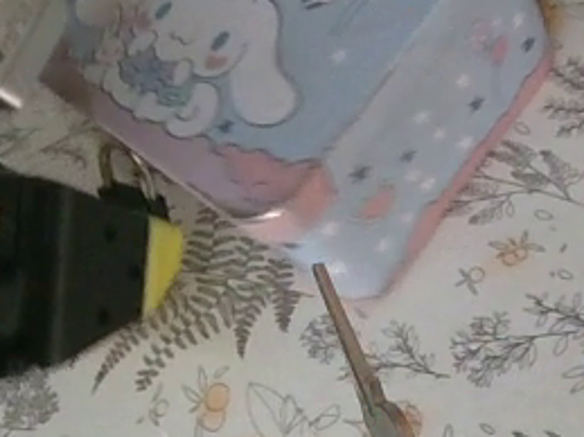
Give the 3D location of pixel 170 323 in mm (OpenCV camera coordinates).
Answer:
(-47, 41, 355)

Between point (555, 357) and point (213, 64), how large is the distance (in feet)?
0.478

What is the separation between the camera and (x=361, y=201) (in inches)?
10.78

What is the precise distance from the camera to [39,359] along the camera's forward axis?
29.2cm

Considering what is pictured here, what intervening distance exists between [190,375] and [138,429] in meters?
0.028

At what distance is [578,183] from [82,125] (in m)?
0.248

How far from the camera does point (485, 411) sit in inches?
10.81

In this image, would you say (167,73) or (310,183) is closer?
(310,183)

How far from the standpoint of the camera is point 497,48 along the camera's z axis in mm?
285

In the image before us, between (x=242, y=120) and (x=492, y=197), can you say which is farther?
(x=492, y=197)

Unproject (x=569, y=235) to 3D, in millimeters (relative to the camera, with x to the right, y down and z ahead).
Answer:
(92, 6, 285)

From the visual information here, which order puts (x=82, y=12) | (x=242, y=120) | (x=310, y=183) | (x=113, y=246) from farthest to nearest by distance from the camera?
(x=82, y=12) → (x=113, y=246) → (x=242, y=120) → (x=310, y=183)

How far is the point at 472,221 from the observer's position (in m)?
0.306

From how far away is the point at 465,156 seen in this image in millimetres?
303

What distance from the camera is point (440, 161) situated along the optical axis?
29.4cm

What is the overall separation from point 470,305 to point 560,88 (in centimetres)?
8.7

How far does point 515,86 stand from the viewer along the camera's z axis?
30.4 centimetres

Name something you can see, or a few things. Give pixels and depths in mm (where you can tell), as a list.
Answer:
- key (366, 384)
- cartoon box (332, 34): 273 mm
